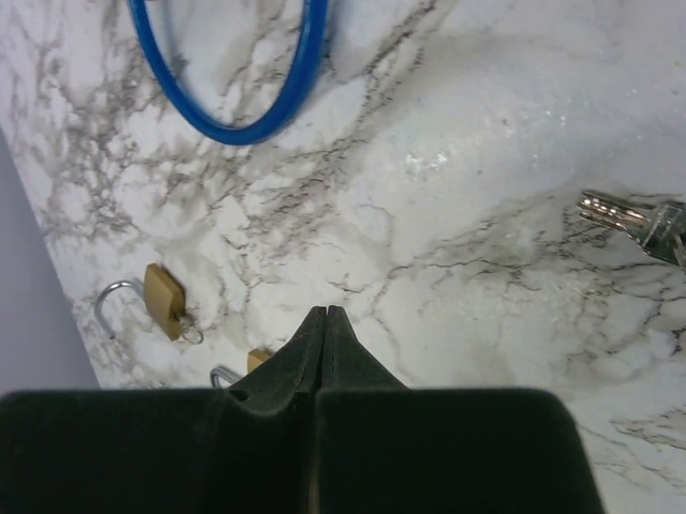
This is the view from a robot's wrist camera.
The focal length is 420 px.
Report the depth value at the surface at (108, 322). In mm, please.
about 590 millimeters
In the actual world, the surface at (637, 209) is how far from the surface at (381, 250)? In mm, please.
about 123 millimeters
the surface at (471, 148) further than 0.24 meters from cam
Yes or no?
no
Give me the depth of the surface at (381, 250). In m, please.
about 0.239 meters
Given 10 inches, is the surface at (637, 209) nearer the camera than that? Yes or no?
yes
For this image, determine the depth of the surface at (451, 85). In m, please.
about 0.187 meters
